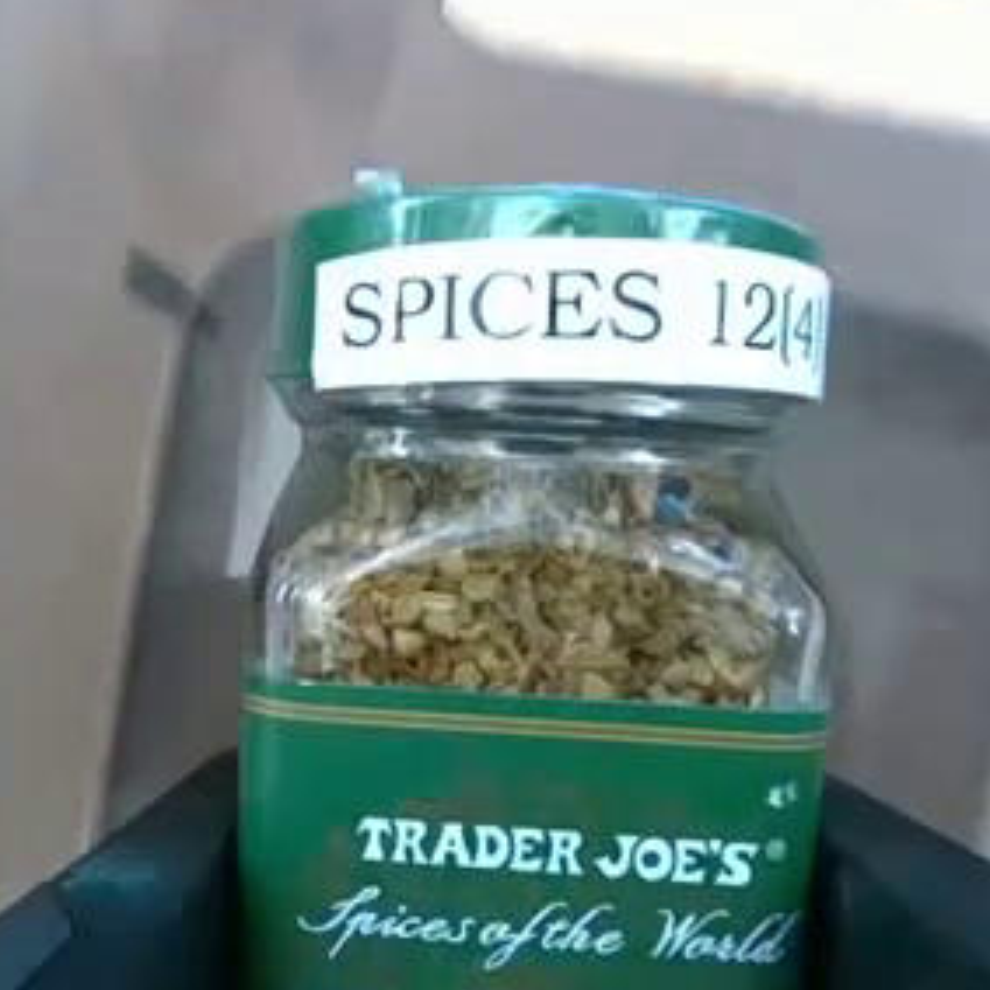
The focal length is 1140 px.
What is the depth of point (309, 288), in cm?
8.0
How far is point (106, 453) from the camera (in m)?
0.161
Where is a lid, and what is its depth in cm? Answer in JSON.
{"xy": [470, 285], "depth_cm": 7.3}
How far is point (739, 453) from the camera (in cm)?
7.9
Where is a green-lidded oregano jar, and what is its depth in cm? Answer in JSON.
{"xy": [533, 708], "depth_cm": 7.3}
